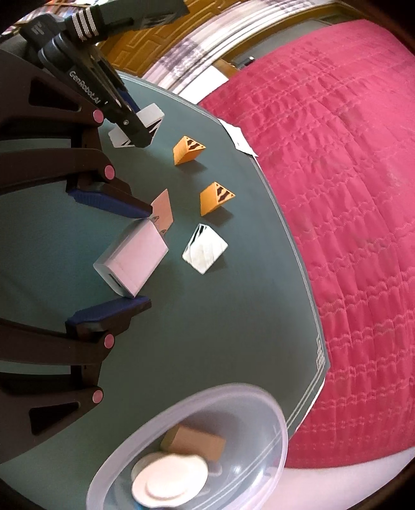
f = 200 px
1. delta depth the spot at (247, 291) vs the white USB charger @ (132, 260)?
139 millimetres
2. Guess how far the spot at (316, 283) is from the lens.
438 millimetres
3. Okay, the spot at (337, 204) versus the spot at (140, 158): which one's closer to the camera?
the spot at (140, 158)
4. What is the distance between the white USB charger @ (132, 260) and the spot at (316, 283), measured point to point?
479 millimetres
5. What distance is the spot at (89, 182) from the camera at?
69 millimetres
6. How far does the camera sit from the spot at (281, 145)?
504 millimetres
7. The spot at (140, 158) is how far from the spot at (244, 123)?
579 millimetres
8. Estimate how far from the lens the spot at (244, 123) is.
590 millimetres
